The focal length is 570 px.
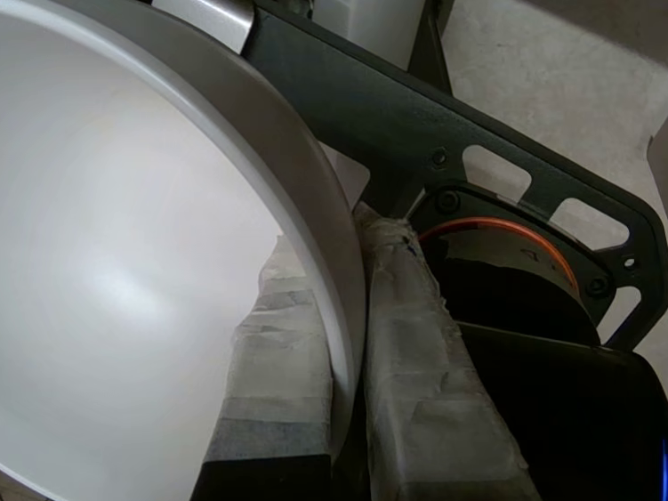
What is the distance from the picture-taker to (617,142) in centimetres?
65.3

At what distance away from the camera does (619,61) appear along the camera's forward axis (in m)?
0.613

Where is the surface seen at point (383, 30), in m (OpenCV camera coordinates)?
(0.038, -0.169, 0.448)

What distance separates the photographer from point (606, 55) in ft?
2.015

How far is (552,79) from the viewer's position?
2.103ft

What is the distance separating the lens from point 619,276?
0.284 metres

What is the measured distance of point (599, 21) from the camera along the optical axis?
0.601 meters

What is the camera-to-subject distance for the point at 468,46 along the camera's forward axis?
2.139 ft

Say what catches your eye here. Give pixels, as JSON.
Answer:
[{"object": "small deep white ceramic bowl", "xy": [35, 244]}]

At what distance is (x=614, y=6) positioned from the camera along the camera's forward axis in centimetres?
59.0

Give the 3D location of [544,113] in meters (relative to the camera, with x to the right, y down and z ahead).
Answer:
(0.236, -0.153, 0.661)
